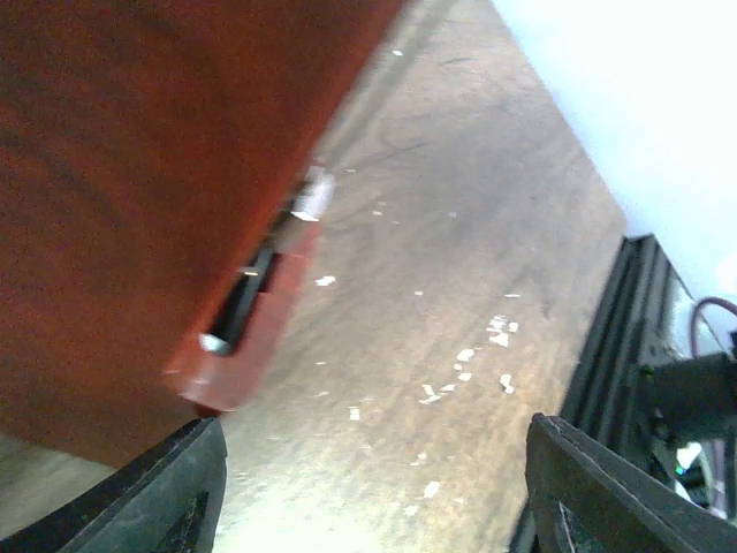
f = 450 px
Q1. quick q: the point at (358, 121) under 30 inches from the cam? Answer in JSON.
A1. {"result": true}

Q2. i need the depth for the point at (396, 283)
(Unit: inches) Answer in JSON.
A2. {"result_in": 9.4}

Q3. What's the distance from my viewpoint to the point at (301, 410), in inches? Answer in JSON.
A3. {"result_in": 6.9}

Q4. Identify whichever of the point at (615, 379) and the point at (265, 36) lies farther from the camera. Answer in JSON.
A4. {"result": "point at (615, 379)"}

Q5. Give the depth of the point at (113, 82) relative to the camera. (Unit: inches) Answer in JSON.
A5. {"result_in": 2.4}

